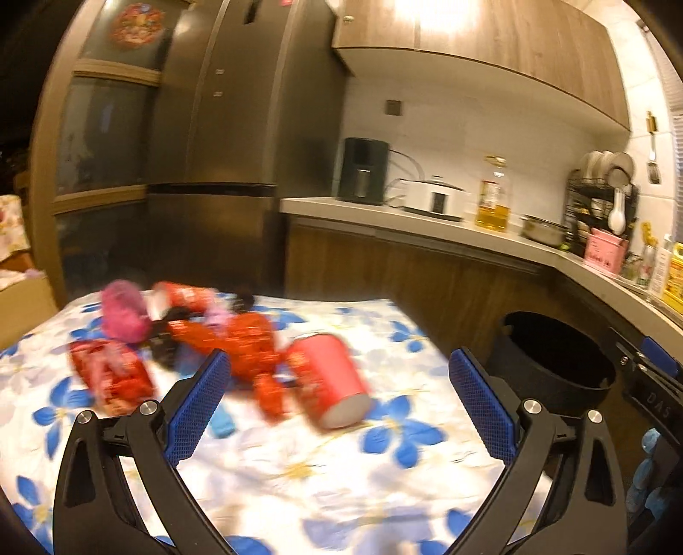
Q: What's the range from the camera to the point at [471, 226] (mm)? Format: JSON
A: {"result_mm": 867}
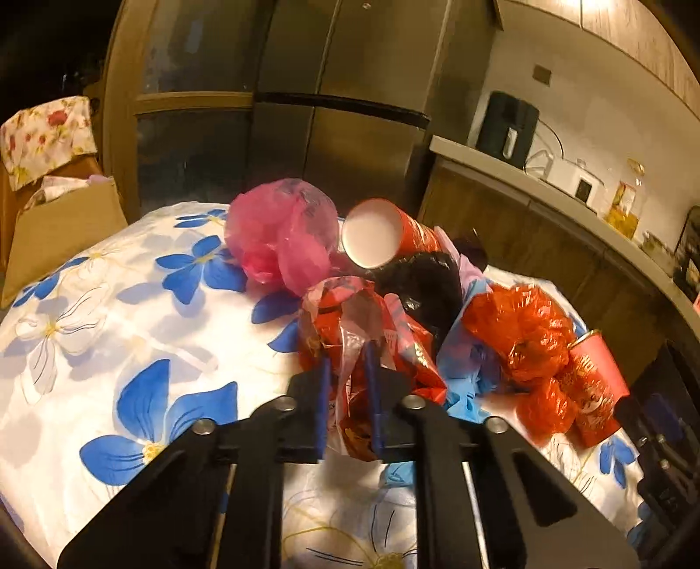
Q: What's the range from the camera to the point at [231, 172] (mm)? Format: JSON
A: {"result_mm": 1055}
